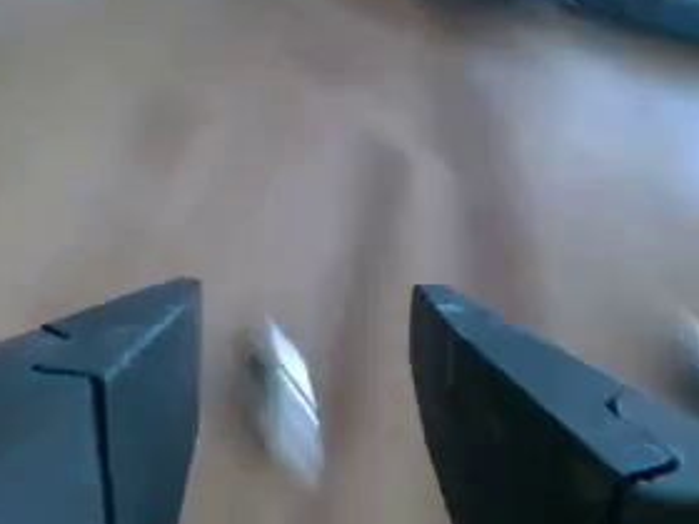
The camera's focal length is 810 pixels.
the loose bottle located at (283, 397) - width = 0.024 m
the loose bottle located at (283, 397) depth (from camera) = 0.286 m
